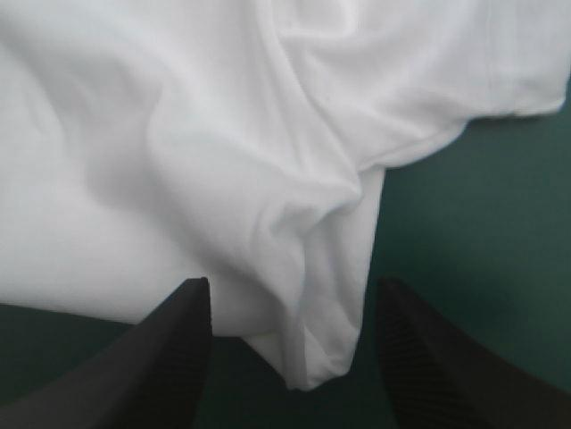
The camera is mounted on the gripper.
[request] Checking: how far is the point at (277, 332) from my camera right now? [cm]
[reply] Roughly 14.7 cm.
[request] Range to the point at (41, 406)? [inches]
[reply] 2.5 in.
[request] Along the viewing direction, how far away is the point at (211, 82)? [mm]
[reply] The camera is 150 mm from the point at (211, 82).
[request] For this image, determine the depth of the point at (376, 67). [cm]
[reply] Around 14.0 cm.
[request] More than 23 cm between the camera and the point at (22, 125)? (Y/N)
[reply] N
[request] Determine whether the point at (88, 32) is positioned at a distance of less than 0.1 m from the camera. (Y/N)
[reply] N
